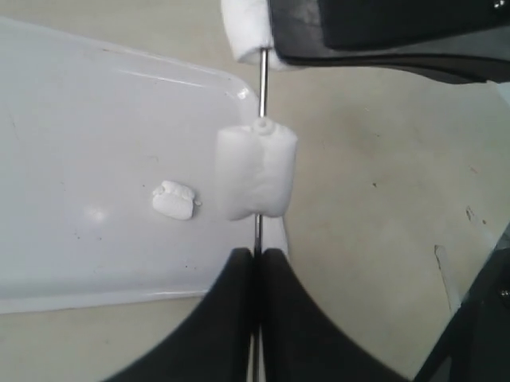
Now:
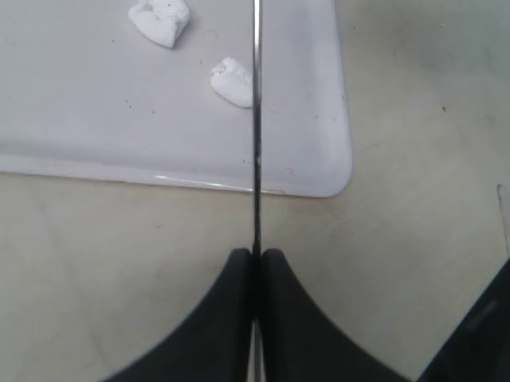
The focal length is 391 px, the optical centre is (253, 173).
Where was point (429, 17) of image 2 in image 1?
[354, 105]
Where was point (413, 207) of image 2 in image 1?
[351, 281]
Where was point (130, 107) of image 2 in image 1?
[81, 238]
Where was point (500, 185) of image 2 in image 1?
[436, 245]
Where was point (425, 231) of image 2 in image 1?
[365, 303]
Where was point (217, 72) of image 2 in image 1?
[156, 194]
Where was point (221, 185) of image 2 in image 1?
[165, 294]
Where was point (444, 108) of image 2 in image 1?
[375, 184]
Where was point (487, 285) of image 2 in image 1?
[433, 345]
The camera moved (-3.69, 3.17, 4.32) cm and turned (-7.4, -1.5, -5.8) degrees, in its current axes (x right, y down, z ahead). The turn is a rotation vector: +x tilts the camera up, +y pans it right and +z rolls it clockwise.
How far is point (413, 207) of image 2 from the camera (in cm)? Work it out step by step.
Same point in image 1: (351, 281)
Lens distortion: small
Corrected for the turn = (351, 281) rotated by (7.4, 1.5, 5.8) degrees = (350, 238)
Parallax in x = 350 - 413 = -63 px
Pixels from centre = 350 - 253 = 97 px
Depth = (focal length · move right - pixels from centre · move ahead) / parallax = (391 · (-3.69) - 97 · 4.32) / (-63) = (-1442.79 - 419.04) / (-63) = -1861.83 / (-63) = 29.6 cm
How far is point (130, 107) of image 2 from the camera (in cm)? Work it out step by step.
Same point in image 1: (81, 238)
Lens distortion: small
Corrected for the turn = (81, 238) rotated by (7.4, 1.5, 5.8) degrees = (92, 170)
Parallax in y = 170 - 107 = 63 px
Pixels from centre = 170 - 173 = -3 px
Depth = (focal length · move down - pixels from centre · move ahead) / parallax = (391 · 3.17 - (-3) · 4.32) / 63 = (1239.47 - (-12.96)) / 63 = 1252.43 / 63 = 19.9 cm
